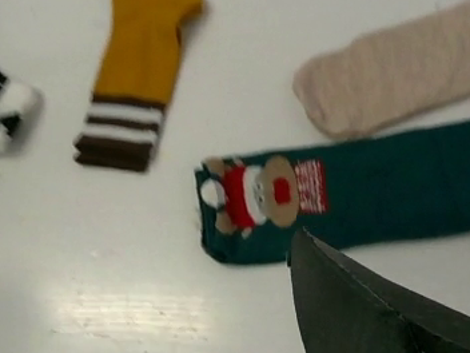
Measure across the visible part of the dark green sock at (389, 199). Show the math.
Real span ≈ 7.8 cm
Opposite edges: (380, 138), (395, 239)
Apparent span = sqrt((395 - 380)^2 + (239 - 138)^2) = 102 px
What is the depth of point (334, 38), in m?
0.447
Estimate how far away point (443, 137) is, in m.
0.384
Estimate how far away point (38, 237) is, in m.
0.464
